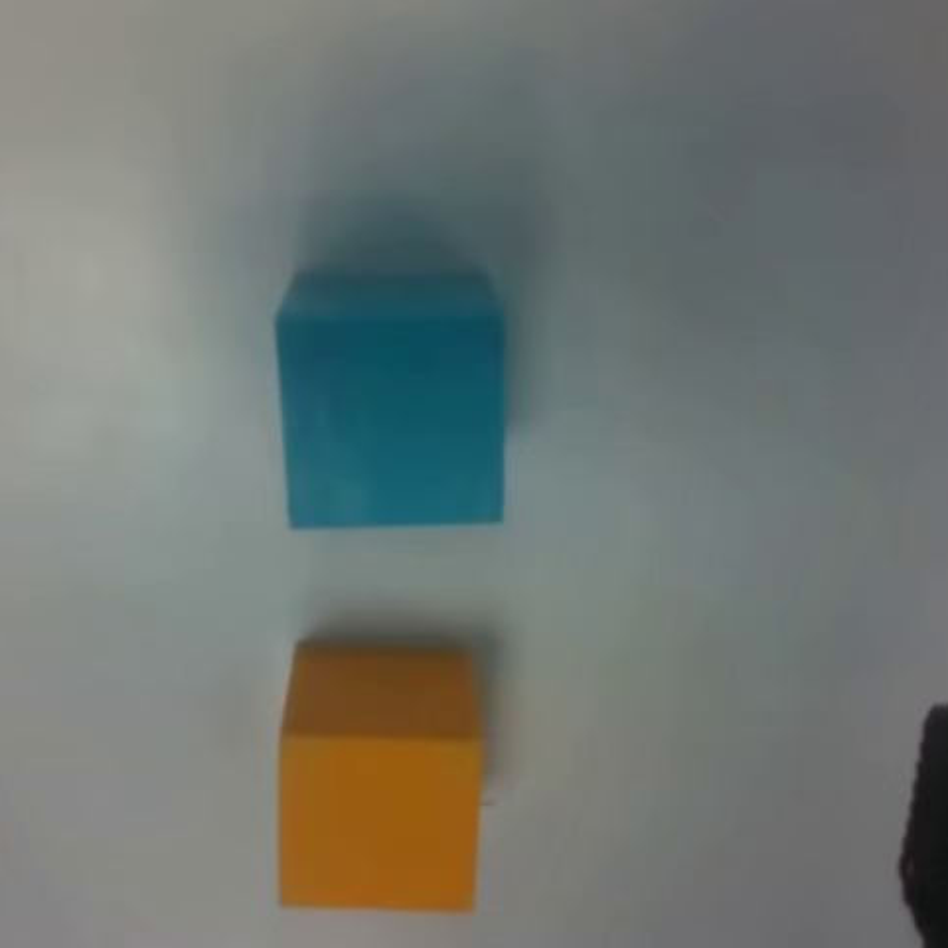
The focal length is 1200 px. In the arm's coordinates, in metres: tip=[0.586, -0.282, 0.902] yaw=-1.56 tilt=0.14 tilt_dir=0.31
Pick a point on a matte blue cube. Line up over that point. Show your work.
Matte blue cube: at (392, 360)
Spot straight below the gripper: (400, 491)
Offset right in the picture ≈ -0.002 m
Offset up in the picture ≈ 0.025 m
Picture right, in the arm's axes = (cos(yaw), sin(yaw)) = (cos(-1.56), sin(-1.56)) = (0.011, -1.000)
Picture up, in the arm's axes = (-sin(yaw), cos(yaw)) = (1.000, 0.011)
Move = offset right · picture right + offset up · picture up = -0.002 · (0.011, -1.000) + 0.025 · (1.000, 0.011) = (0.025, 0.002) m
Target = tip + move = (0.586, -0.282) + (0.025, 0.002) = (0.611, -0.280) m
Length of the move = √(0.025² + 0.002²) = 0.025 m
Already lined up (within 0.02 m)? 0.025 ≥ 0.02, so no
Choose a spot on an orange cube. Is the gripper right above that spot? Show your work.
Orange cube: at (384, 729)
Spot straight below the gripper: (400, 491)
Offset right in the picture ≈ -0.003 m
Offset up in the picture ≈ -0.051 m
Picture right, in the arm's axes = (cos(yaw), sin(yaw)) = (cos(-1.56), sin(-1.56)) = (0.011, -1.000)
Picture up, in the arm's axes = (-sin(yaw), cos(yaw)) = (1.000, 0.011)
Move = offset right · picture right + offset up · picture up = -0.003 · (0.011, -1.000) + (-0.051) · (1.000, 0.011) = (-0.051, 0.002) m
Target = tip + move = (0.586, -0.282) + (-0.051, 0.002) = (0.535, -0.280) m
Length of the move = √((-0.051)² + 0.002²) = 0.051 m
Lined up (within 0.02 m)? 0.051 ≥ 0.02, so no
